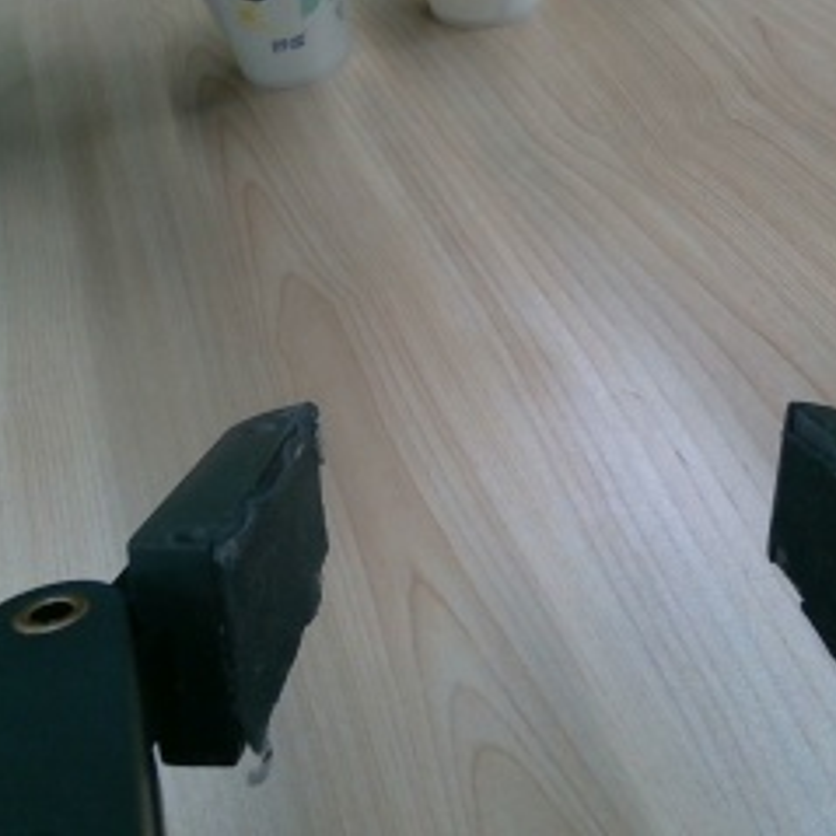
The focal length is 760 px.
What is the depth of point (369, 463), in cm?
22.5
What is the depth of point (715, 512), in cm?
20.3
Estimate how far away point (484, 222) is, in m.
0.275
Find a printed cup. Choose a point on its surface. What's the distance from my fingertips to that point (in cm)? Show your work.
Where the fingertips would meet: pixel (548, 460), depth ≈ 11.2 cm
Printed cup: pixel (278, 33), depth ≈ 32.1 cm
Forward = object depth - fingertip depth = 32.1 - 11.2 = 20.9 cm
Right of the fingertips ≈ -9.8 cm
Down from the fingertips ≈ -16.9 cm
Total distance = √(forward² + right² + down²) = √(20.9² + (-9.8)² + (-16.9)²) = 28.6 cm
